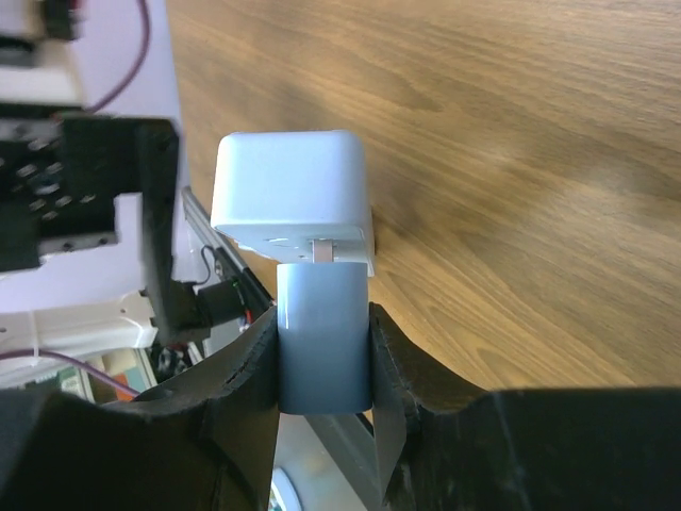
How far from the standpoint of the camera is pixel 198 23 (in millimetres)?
501

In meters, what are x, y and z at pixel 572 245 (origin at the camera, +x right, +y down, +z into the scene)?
(0.106, -0.006, 0.192)

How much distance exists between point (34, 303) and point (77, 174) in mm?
687

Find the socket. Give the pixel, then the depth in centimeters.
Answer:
(289,197), 11.2 centimeters

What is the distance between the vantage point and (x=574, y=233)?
19.0cm

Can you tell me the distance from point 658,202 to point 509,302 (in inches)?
3.60

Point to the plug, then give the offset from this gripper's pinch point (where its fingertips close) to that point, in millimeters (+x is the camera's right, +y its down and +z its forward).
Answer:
[325,341], offset (0, 4, -32)

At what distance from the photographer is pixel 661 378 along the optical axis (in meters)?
0.18

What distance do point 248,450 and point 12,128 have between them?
221 mm

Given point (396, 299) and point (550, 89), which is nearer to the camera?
point (550, 89)

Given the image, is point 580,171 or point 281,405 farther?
point 580,171

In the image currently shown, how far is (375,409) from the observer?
0.13 meters

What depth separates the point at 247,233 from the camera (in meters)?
0.12

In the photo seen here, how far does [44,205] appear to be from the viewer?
0.24m

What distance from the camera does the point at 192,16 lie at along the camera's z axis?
0.52 metres

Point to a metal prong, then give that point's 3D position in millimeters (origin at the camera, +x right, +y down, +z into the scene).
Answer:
[322, 251], at (-6, -2, 128)

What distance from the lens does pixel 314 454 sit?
23.53 inches

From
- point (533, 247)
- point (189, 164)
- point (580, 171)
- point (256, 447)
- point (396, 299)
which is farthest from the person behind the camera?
point (189, 164)

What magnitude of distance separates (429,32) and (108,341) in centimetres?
48.1

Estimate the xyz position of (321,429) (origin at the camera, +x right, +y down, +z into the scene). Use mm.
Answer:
(-27, 221, 542)
